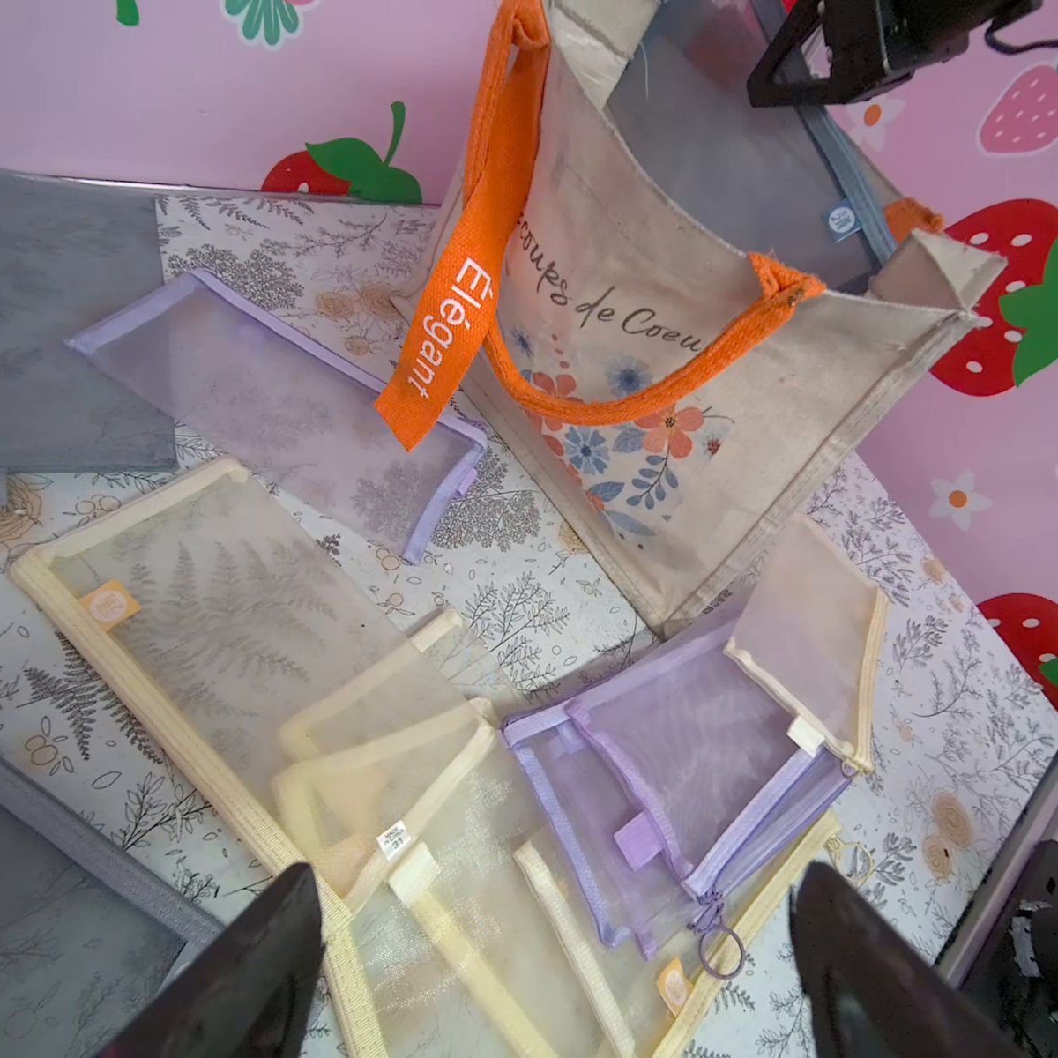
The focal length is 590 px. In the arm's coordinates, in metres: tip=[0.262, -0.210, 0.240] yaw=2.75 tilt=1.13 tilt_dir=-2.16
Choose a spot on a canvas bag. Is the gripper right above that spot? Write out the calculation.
Canvas bag: at (657, 274)
Where the gripper would land: (373, 961)
Error right in the image ≈ 0.059 m
Error up in the image ≈ 0.246 m
Image right, in the arm's axes = (cos(yaw), sin(yaw)) = (cos(2.75), sin(2.75)) = (-0.924, 0.382)
Image up, in the arm's axes = (-sin(yaw), cos(yaw)) = (-0.382, -0.924)
Move = error right · image right + error up · image up = 0.059 · (-0.924, 0.382) + 0.246 · (-0.382, -0.924) = (-0.148, -0.205) m
Goal = tip + move = (0.262, -0.210) + (-0.148, -0.205) = (0.114, -0.415) m
Length of the move = √((-0.148)² + (-0.205)²) = 0.253 m
Lined up (within 0.02 m)? 0.253 ≥ 0.02, so no
